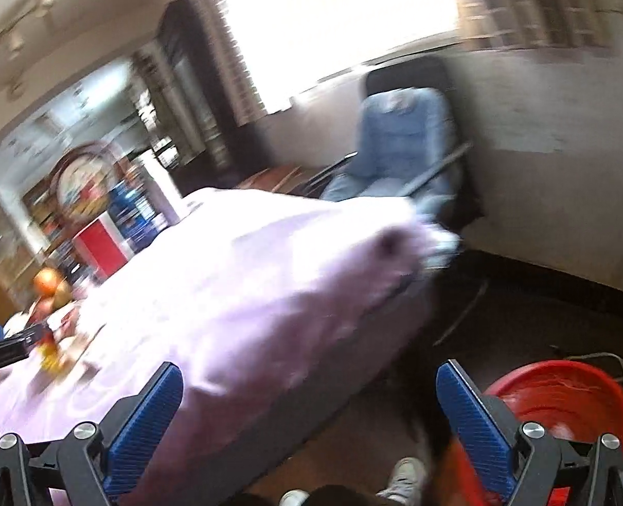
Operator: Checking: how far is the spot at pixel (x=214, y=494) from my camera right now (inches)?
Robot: 8.1 in
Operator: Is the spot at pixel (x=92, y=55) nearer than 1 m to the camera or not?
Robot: No
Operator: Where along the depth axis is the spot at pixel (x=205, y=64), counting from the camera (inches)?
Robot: 64.2 in
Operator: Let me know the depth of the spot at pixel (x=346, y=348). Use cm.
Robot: 25.0 cm
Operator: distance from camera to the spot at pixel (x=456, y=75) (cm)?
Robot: 79.6 cm
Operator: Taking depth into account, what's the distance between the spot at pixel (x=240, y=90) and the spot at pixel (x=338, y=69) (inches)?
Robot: 20.7 in
